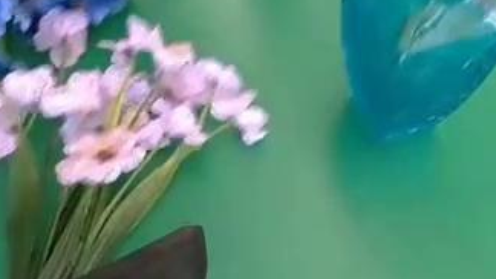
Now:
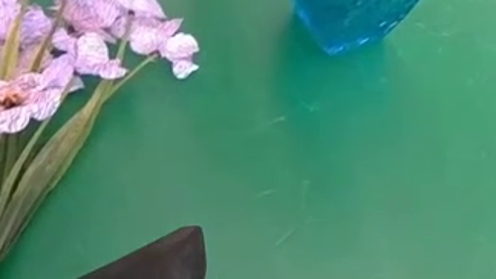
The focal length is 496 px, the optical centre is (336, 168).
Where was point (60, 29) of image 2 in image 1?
[158, 96]
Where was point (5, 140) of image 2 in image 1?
[99, 186]
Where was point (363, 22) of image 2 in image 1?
[413, 116]
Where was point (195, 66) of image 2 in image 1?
[262, 135]
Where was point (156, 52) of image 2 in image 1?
[231, 119]
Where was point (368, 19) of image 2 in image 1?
[417, 114]
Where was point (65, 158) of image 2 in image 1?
[146, 206]
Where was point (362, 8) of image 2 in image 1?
[413, 100]
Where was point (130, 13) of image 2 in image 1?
[215, 84]
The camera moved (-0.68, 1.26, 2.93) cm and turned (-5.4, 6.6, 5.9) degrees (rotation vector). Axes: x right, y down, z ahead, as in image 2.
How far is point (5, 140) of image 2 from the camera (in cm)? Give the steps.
Same point in image 1: (99, 186)
Lens distortion: small
Without the rotation = (99, 186) rotated by (5.4, -6.6, -5.9) degrees = (26, 168)
Shift in y = 168 − 140 = 28 px
Pixels from centre = 168 − 168 = 0 px
Depth = (focal length × move down − pixels from centre × move ahead) ÷ shift = (496 × 1.26 − 0 × 2.93) ÷ 28 = (624.96 − 0) ÷ 28 = 624.96 ÷ 28 = 22.3 cm
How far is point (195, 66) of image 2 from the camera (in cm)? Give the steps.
Same point in image 1: (262, 135)
Lens distortion: small
Without the rotation = (262, 135) rotated by (5.4, -6.6, -5.9) degrees = (196, 97)
Shift in y = 97 − 66 = 31 px
Pixels from centre = 97 − 168 = -71 px
Depth = (focal length × move down − pixels from centre × move ahead) ÷ shift = (496 × 1.26 − (-71) × 2.93) ÷ 31 = (624.96 − (-208.03)) ÷ 31 = 832.99 ÷ 31 = 26.9 cm
